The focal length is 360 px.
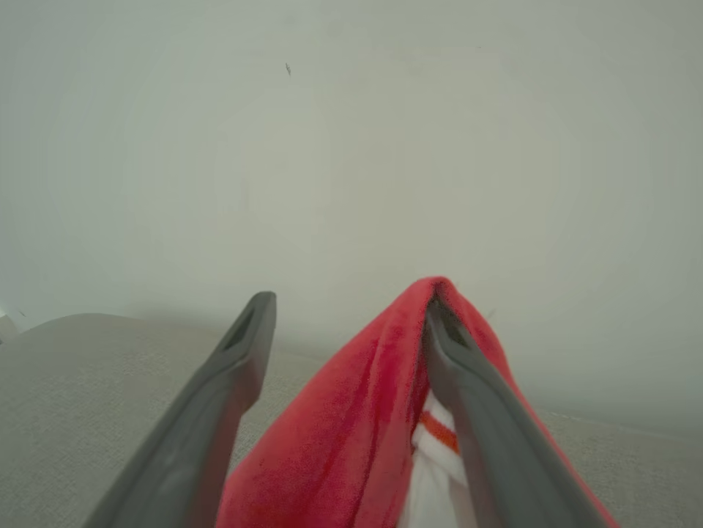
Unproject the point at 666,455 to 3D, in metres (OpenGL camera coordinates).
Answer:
(0.199, -0.120, -0.208)

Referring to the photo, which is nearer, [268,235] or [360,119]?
[360,119]

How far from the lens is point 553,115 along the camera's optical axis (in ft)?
0.954

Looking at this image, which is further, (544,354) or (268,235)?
(268,235)

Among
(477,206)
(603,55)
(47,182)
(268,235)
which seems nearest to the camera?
(603,55)

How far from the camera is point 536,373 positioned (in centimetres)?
38.1

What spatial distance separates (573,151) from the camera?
29.4 centimetres

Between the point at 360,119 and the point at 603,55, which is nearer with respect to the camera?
the point at 603,55

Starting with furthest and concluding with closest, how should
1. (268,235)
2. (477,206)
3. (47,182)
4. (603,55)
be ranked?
(47,182) > (268,235) > (477,206) > (603,55)

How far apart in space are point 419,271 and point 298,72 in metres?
0.232

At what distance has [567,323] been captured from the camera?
1.139 feet

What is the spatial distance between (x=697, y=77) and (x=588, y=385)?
283mm

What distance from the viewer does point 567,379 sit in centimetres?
36.8

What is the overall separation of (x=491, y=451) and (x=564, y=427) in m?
0.238

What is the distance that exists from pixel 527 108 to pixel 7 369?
1.949ft

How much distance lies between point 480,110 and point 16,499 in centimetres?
45.4

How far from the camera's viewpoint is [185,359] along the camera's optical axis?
370 mm

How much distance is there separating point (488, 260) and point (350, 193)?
0.159 metres

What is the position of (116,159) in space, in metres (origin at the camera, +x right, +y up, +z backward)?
(-0.319, 0.141, -0.502)

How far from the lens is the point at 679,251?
0.940ft

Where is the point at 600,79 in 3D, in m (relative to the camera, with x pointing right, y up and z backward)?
(0.186, 0.138, -0.270)

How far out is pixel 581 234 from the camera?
31.4cm

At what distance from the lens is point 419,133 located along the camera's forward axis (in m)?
0.339
